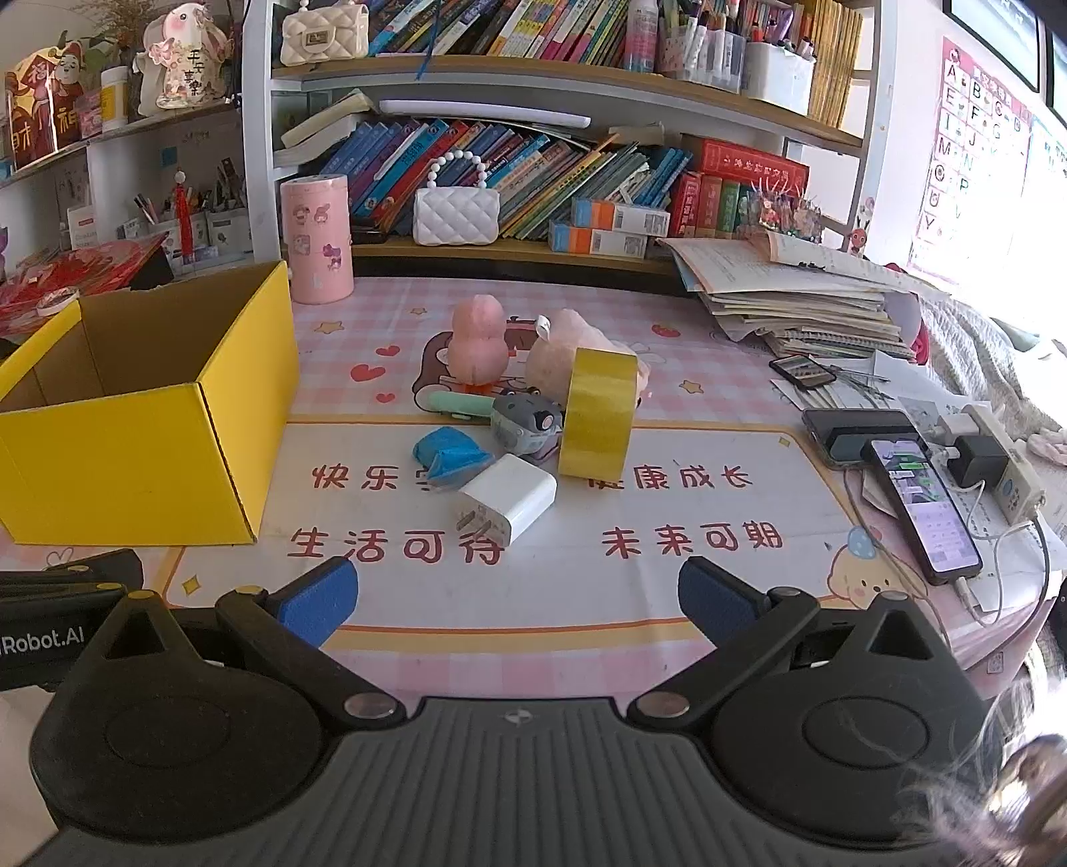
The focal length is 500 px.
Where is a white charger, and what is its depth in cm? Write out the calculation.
Location: (509, 497)
Edges: (470, 532), (536, 466)
Size in the image = √((536 - 470)² + (532 - 466)²) = 93 px
Real size ≈ 6.0 cm
Depth = focal length × real size / size in the image = 500 × 6.0 / 93 = 32.3 cm
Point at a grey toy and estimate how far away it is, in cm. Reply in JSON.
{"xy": [527, 421], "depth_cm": 33.5}
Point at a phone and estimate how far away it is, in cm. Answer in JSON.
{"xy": [924, 507], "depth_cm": 32.2}
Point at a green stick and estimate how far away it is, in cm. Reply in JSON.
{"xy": [461, 404], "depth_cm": 39.3}
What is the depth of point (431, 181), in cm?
64.4
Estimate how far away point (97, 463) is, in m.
0.219
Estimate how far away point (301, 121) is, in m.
0.699
